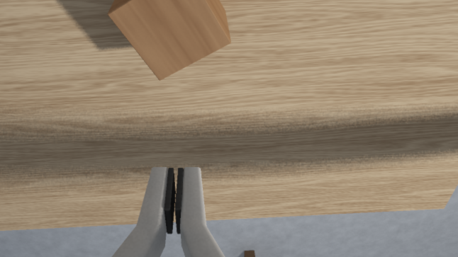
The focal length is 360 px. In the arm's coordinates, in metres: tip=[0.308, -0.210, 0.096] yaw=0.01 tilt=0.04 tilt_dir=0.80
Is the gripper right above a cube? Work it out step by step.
Cube: pixel (171, 14)
Spot straight below the gripper: (183, 39)
Offset right in the picture ≈ -0.007 m
Offset up in the picture ≈ 0.015 m
Picture right, in the arm's axes = (cos(yaw), sin(yaw)) = (cos(0.01), sin(0.01)) = (1.000, 0.010)
Picture up, in the arm's axes = (-sin(yaw), cos(yaw)) = (-0.010, 1.000)
Move = offset right × picture right + offset up × picture up = -0.007 × (1.000, 0.010) + 0.015 × (-0.010, 1.000) = (-0.007, 0.015) m
Target = tip + move = (0.308, -0.210) + (-0.007, 0.015) = (0.301, -0.195) m
Length of the move = √((-0.007)² + 0.015²) = 0.017 m
Lined up (within 0.02 m)? 0.017 < 0.02, so yes
